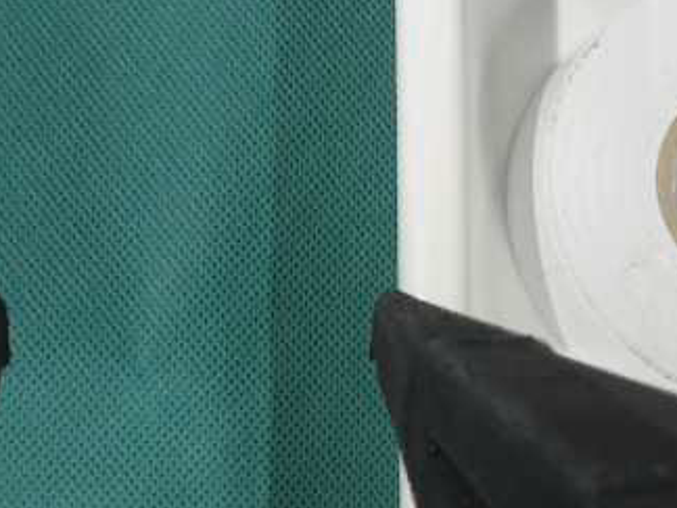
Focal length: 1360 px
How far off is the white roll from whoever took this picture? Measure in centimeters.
Approximately 22.8 cm.
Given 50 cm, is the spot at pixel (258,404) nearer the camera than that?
Yes.
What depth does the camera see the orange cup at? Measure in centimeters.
Not in frame.
